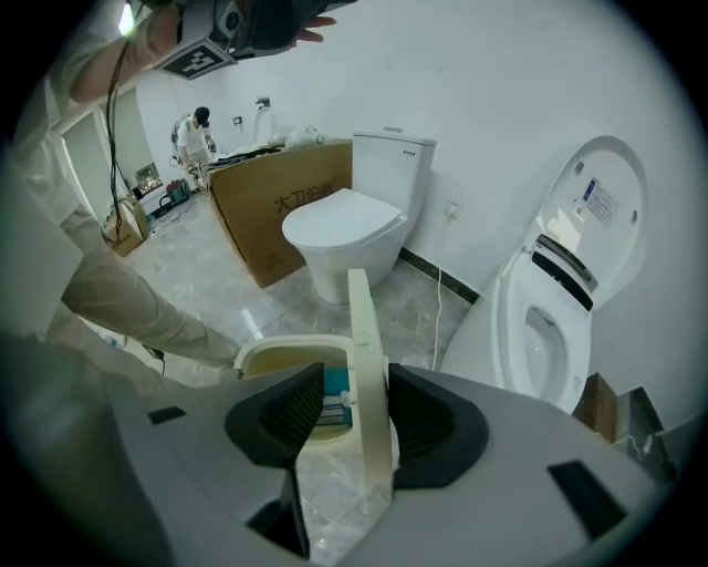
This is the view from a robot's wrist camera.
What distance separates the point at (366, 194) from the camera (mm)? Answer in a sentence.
The z-distance from the camera to the point at (366, 194) is 736 mm.
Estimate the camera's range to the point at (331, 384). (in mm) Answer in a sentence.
The point at (331, 384) lies at roughly 475 mm from the camera.
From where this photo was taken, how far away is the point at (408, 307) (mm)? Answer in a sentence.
The point at (408, 307) has a depth from the camera of 843 mm.
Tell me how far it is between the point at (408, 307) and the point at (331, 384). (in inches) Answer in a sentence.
The estimated distance from the point at (331, 384) to the point at (408, 307) is 21.5 in.
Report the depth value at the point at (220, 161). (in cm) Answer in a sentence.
The point at (220, 161) has a depth from the camera of 46.7 cm.
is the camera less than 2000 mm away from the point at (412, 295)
yes
